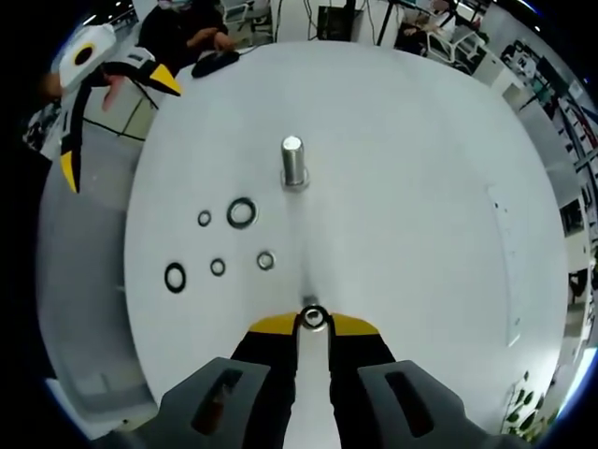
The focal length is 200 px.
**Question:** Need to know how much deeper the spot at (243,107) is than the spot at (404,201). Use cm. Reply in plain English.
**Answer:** 3.7 cm farther.

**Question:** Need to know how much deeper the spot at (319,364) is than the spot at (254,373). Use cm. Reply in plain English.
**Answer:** 11.4 cm farther.

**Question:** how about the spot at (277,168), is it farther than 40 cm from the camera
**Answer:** Nope.

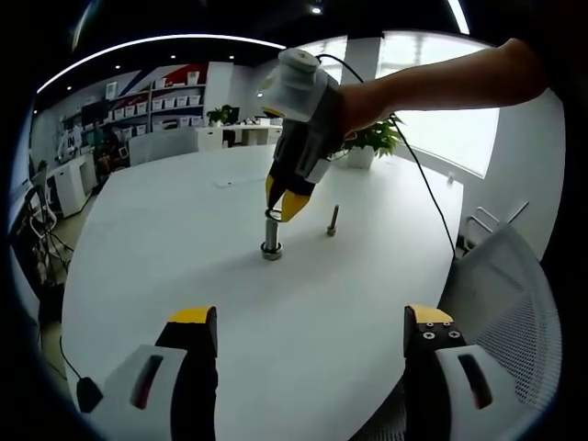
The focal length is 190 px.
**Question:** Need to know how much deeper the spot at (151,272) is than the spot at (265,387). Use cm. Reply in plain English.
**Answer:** 8.8 cm farther.

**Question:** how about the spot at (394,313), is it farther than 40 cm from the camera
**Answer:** Nope.

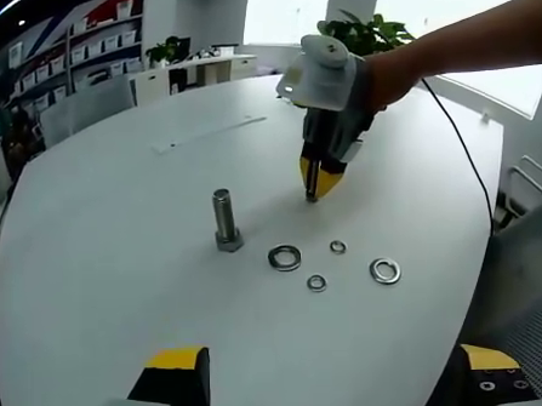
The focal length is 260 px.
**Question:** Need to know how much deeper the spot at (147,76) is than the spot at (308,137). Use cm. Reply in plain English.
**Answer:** 208.5 cm farther.

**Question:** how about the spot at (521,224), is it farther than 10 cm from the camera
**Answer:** Yep.

